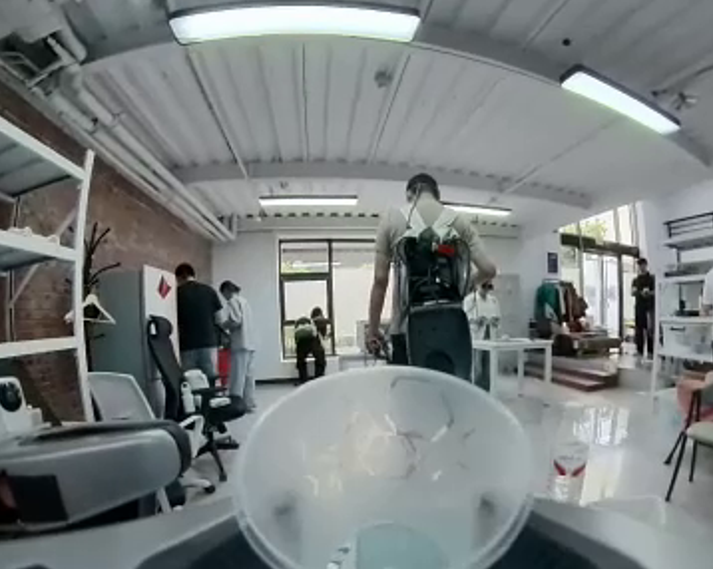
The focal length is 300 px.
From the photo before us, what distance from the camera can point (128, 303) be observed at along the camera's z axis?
2.012 metres

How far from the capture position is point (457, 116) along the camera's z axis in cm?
263.9

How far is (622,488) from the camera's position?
114.2 centimetres

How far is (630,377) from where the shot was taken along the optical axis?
10.112 ft

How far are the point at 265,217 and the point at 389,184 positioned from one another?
2423 mm

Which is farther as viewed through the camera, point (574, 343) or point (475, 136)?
point (574, 343)

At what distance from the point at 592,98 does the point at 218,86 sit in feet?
9.005

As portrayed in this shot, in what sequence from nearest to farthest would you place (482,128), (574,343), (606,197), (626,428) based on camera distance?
(626,428)
(482,128)
(606,197)
(574,343)

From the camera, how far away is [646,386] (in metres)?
2.806

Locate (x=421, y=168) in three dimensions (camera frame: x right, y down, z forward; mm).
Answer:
(769, -1448, 3630)

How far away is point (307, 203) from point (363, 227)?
1.704 m

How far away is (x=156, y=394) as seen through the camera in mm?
1973

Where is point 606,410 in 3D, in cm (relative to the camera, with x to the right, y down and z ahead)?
(274.9, 128.5, 245.7)

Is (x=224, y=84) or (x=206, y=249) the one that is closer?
(x=224, y=84)

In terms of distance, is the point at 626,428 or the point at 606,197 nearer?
the point at 626,428

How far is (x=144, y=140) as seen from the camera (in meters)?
2.702

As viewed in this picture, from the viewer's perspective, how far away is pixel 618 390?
3.001 metres

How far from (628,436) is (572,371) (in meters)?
2.307

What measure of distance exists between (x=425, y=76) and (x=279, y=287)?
156.14 inches

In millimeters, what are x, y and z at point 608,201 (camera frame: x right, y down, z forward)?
(3659, -1396, 3638)

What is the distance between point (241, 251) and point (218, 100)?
10.332 feet

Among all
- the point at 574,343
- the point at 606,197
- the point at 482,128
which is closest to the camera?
the point at 482,128

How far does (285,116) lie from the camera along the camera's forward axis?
2698mm
